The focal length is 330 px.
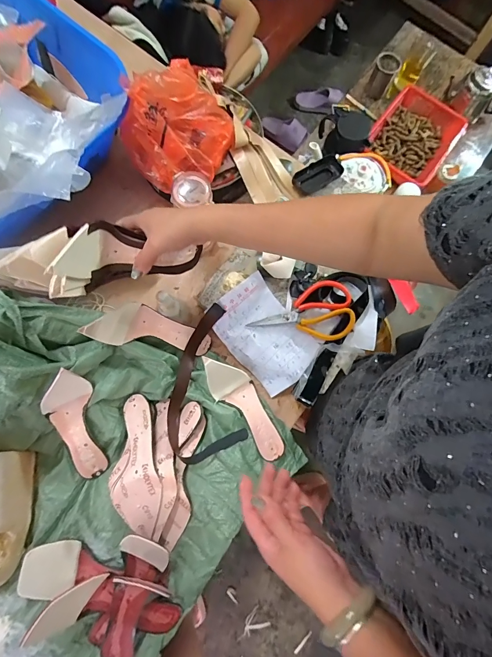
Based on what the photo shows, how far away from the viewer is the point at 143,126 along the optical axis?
57.2 cm

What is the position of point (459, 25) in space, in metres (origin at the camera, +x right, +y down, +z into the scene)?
(1.091, -1.547, 1.676)

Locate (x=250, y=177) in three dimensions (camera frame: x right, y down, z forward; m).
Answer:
(0.009, -0.304, 0.658)

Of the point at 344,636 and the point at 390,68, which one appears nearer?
the point at 344,636

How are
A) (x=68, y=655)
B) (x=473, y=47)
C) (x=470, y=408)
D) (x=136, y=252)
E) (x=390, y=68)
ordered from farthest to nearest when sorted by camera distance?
(x=473, y=47) > (x=390, y=68) > (x=68, y=655) > (x=136, y=252) > (x=470, y=408)

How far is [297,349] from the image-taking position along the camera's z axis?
61.5 centimetres

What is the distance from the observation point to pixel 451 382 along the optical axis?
211 mm

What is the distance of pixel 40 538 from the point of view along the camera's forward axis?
1.789 ft

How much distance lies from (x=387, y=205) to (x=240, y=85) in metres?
1.145

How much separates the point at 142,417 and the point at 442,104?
4.119 ft

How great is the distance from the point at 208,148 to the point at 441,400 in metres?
0.604

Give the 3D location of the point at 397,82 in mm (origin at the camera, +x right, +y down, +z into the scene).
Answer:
(511, -833, 1110)

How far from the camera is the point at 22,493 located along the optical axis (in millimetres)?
547

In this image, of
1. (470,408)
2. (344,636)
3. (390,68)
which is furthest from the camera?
(390,68)

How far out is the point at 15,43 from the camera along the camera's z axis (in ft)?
1.953

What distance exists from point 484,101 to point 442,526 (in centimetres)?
132.7

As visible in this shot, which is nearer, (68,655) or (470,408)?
(470,408)

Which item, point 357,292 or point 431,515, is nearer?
point 431,515

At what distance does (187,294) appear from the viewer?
26.73 inches

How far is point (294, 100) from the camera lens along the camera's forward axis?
1.566 m

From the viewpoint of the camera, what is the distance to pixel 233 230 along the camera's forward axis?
40.5 cm

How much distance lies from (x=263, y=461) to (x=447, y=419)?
0.458 m

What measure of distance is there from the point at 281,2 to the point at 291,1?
5.3 cm
